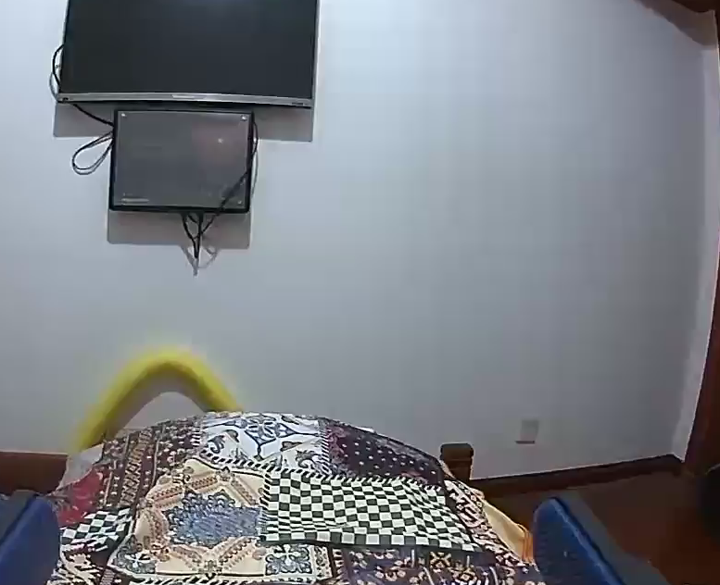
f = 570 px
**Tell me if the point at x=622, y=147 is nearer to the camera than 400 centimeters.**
yep

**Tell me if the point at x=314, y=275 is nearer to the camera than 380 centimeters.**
yep

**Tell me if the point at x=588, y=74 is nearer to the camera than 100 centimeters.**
nope

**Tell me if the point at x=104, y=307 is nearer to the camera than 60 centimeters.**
nope

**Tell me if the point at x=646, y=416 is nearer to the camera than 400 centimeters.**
yep

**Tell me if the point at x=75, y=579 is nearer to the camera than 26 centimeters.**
nope

